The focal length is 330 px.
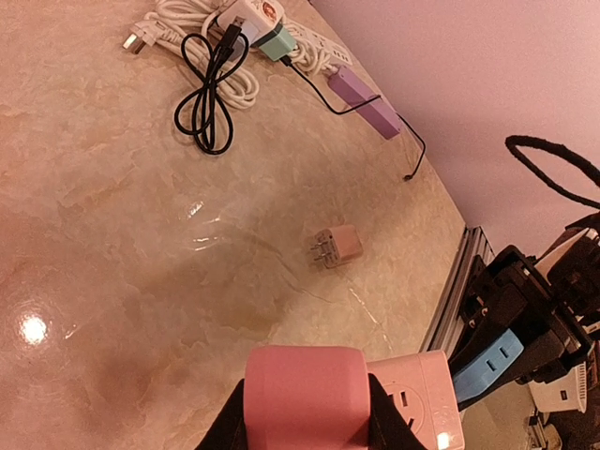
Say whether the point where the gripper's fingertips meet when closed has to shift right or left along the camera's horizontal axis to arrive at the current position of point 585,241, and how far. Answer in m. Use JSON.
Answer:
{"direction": "right", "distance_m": 0.141}

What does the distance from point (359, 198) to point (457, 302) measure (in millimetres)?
279

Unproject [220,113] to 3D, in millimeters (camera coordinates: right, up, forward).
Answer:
(-90, 125, 351)

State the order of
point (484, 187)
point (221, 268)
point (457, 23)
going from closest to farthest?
1. point (221, 268)
2. point (457, 23)
3. point (484, 187)

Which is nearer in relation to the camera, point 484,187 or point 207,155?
point 207,155

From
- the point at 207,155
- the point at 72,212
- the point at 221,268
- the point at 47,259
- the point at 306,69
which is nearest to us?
the point at 47,259

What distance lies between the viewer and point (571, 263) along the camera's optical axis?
0.433 feet

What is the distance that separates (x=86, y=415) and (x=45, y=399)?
0.106ft

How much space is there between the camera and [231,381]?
10.05 inches

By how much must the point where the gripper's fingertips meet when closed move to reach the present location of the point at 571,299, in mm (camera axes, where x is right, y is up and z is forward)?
(152, 9, 46)

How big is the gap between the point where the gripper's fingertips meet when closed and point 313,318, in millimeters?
246

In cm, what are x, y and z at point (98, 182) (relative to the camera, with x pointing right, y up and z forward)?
(-17.1, 3.6, 24.3)

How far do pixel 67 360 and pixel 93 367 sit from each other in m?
0.021

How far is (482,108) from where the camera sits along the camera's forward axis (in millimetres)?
618

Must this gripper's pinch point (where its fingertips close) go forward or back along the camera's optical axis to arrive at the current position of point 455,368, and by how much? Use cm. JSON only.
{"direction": "forward", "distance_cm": 7.1}

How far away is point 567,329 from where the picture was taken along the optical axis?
15.8 cm

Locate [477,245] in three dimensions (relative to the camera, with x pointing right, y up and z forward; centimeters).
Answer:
(41.3, -4.6, 70.0)

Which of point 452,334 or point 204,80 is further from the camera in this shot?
point 452,334

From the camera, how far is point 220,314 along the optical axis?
0.898 feet

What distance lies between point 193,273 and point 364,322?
0.211 meters

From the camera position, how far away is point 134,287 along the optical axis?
235mm

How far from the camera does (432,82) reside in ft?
2.164

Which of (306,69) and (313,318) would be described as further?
(306,69)

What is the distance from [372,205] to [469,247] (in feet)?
1.096

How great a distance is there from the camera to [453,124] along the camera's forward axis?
2.214 feet

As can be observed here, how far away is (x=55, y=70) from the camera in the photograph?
238 millimetres

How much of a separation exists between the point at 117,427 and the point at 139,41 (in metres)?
0.367
